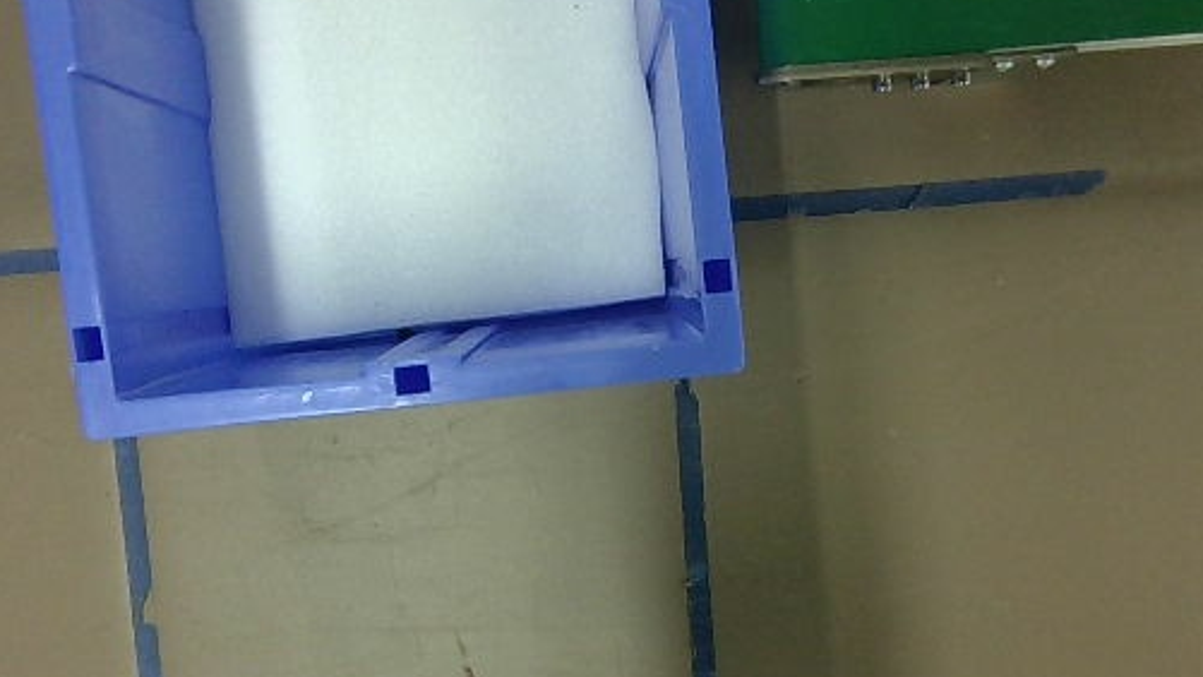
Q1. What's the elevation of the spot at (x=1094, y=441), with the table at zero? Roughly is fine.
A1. Its height is 0 cm.

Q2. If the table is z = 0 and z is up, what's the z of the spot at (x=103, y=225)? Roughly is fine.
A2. Its height is 13 cm.

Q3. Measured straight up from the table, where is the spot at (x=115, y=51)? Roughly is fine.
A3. It's 11 cm up.

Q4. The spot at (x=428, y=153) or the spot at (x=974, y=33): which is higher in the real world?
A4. It's the spot at (x=974, y=33).

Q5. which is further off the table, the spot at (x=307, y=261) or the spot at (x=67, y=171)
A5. It's the spot at (x=67, y=171).

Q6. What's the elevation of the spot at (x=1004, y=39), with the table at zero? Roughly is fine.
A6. It's 7 cm up.

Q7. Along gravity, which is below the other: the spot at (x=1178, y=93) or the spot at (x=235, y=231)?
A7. It's the spot at (x=1178, y=93).

